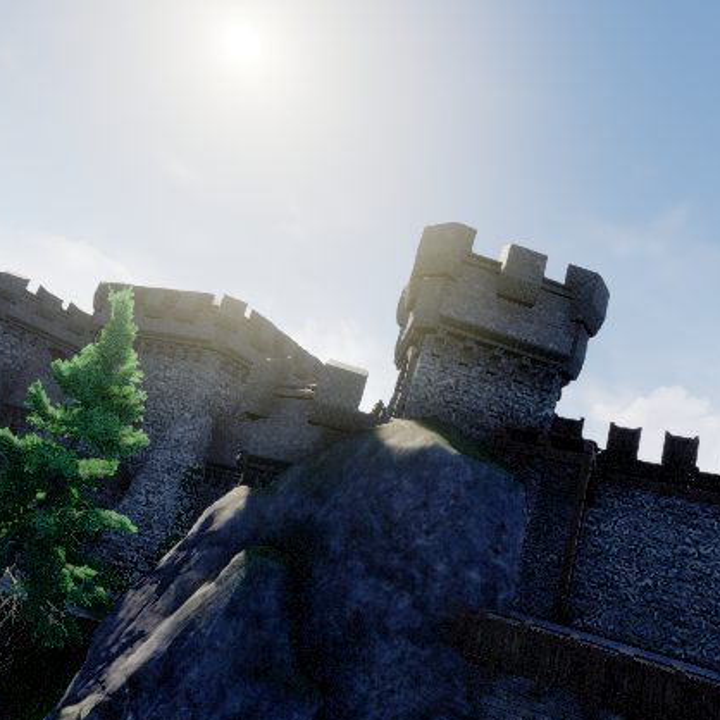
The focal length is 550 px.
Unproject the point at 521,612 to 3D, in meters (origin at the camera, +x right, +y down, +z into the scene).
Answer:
(4.44, 6.94, 14.27)

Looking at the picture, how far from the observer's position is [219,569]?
1356 centimetres

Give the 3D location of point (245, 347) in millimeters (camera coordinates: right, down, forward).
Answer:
(-6656, -670, 34244)

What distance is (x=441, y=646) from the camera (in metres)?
11.3

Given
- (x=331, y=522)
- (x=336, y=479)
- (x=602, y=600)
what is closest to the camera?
(x=331, y=522)

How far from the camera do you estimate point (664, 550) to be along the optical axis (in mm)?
16137

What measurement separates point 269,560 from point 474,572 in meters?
4.70

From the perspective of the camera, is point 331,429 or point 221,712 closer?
point 221,712

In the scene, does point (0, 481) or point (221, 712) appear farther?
point (0, 481)

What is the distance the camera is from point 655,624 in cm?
1547

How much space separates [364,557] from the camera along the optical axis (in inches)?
504

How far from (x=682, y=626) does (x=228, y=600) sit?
13319 millimetres

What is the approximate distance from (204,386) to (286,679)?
2336 centimetres

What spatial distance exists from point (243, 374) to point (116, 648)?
2259 centimetres

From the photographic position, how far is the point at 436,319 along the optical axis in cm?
1809

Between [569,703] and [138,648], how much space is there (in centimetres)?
945

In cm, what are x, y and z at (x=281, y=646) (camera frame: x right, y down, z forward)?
(-157, 591, 1120)

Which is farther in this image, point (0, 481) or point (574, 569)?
point (574, 569)

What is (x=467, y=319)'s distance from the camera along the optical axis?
18.2 meters

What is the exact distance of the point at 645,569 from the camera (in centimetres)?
1615

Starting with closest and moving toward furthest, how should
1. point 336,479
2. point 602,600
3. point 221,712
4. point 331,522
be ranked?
1. point 221,712
2. point 331,522
3. point 336,479
4. point 602,600

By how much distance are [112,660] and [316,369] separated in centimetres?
2908

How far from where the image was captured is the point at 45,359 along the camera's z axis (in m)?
51.8
